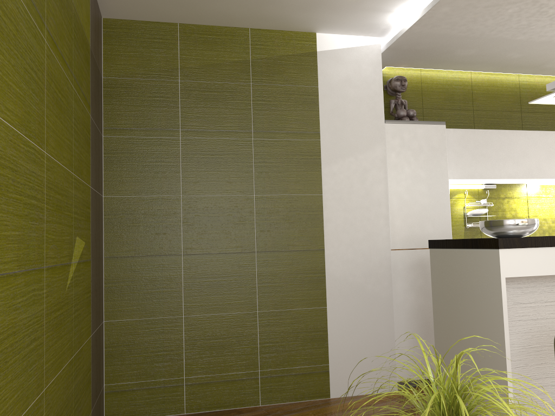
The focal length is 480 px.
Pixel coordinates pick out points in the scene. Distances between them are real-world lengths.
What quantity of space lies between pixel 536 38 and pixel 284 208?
2.38 m

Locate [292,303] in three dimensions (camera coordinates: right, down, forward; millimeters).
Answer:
(112, 692, 3498)

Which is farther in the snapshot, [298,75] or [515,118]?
[515,118]

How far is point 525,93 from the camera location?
465 cm

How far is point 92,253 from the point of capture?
110 inches

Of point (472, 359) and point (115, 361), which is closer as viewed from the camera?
point (472, 359)

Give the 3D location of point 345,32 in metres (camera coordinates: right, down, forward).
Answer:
(0.53, -1.36, 3.72)

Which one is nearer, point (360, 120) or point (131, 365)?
point (131, 365)

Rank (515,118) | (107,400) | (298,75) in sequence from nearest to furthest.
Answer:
(107,400), (298,75), (515,118)

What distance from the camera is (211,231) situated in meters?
3.41

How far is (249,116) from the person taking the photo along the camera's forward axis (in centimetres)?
354

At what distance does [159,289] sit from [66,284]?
49.4 inches

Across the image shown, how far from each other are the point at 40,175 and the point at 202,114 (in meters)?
1.90

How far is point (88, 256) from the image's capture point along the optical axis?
2620mm

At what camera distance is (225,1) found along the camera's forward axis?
3.18 m

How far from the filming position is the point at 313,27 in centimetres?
361

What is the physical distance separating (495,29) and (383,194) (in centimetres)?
146

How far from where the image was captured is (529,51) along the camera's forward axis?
13.1 ft

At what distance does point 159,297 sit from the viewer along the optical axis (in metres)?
3.30

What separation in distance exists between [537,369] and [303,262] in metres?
1.60

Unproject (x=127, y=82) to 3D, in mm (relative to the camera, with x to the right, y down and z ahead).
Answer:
(-1052, -877, 3361)

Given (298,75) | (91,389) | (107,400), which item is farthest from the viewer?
(298,75)

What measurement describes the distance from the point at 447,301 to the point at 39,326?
2.17 m
